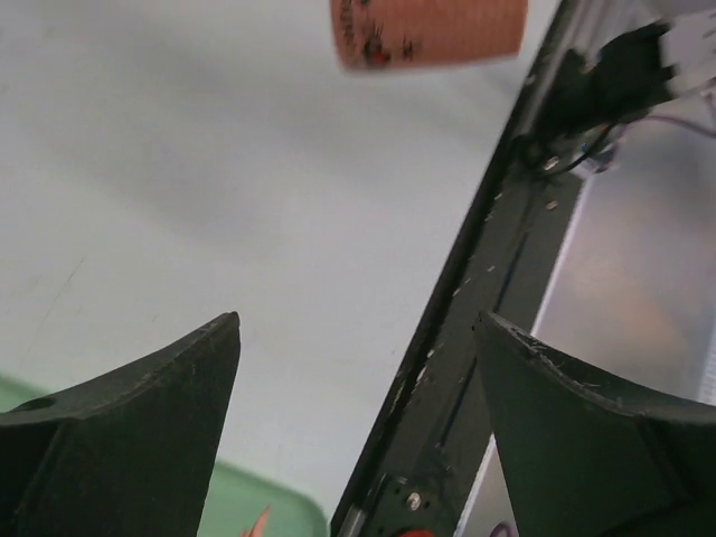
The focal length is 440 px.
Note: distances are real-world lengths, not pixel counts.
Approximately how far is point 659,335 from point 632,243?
142mm

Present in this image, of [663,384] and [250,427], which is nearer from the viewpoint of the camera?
[250,427]

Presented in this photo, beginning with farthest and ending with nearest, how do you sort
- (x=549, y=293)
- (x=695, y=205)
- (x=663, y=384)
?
(x=695, y=205)
(x=663, y=384)
(x=549, y=293)

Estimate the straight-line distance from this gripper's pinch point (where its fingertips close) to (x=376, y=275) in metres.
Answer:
0.315

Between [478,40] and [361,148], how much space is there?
10.33 inches

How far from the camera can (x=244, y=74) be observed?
0.423 m

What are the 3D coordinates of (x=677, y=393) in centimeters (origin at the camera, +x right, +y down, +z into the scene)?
(46.7, 18.0, 64.1)

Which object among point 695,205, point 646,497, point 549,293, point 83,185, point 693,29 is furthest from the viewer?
point 695,205

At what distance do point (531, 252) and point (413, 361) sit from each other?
212 mm

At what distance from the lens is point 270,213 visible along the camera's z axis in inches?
16.66

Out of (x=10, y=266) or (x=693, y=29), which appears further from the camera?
(x=693, y=29)

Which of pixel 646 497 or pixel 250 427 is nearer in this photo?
pixel 646 497

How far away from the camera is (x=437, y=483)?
1.532 feet

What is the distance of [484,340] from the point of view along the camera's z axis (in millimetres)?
139

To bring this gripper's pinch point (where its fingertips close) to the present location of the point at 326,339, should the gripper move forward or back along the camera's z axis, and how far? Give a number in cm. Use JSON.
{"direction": "forward", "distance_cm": 28.6}

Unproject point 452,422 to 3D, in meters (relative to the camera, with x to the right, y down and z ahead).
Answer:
(0.100, 0.166, 0.480)

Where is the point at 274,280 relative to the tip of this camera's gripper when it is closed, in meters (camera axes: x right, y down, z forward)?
(-0.082, -0.010, 0.271)

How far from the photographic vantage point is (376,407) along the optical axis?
1.482ft

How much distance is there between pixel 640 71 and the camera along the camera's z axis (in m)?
0.451

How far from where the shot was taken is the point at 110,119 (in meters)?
0.375

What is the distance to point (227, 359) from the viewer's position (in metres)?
0.137

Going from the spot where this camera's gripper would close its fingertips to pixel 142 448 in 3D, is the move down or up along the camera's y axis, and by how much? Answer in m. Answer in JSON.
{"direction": "down", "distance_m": 0.017}

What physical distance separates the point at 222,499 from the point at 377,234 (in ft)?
0.956

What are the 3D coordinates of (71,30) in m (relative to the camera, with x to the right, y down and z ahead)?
(-0.247, -0.205, 0.368)

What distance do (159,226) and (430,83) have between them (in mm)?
340

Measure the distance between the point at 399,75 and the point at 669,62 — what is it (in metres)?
0.271

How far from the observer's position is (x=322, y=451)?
42.5cm
